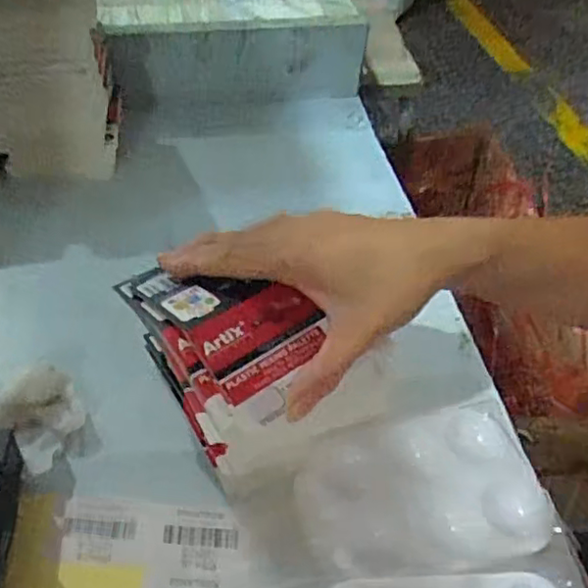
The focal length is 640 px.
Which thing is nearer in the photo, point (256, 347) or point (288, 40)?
point (256, 347)

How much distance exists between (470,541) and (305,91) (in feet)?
1.672

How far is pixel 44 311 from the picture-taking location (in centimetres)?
47.2

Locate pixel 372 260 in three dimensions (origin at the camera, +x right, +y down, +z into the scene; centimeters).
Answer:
(3.8, -1.7, 32.6)

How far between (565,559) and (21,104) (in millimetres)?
531

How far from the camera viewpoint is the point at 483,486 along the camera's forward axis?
0.374 m

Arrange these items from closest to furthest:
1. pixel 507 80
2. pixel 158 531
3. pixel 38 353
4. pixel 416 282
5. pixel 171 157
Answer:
pixel 416 282 < pixel 158 531 < pixel 38 353 < pixel 171 157 < pixel 507 80

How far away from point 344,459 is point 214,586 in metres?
0.101

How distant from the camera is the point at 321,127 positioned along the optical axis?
69.9cm

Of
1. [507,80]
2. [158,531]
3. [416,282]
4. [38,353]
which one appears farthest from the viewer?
[507,80]

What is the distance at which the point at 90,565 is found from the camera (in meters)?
0.346

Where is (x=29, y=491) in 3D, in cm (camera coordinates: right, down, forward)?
(-15.7, 11.7, 35.9)

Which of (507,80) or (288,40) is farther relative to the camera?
(507,80)

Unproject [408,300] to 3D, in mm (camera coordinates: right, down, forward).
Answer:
(55, 3, 329)

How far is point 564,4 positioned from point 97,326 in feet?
4.887

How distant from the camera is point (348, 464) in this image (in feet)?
1.211

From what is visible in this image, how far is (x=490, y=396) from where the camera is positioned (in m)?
0.465

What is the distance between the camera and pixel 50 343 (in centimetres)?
46.7

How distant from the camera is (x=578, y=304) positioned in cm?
37.7

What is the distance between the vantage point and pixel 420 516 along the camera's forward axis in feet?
1.169

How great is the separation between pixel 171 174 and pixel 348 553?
1.364ft

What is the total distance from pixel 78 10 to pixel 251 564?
451 mm

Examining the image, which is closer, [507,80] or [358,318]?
[358,318]
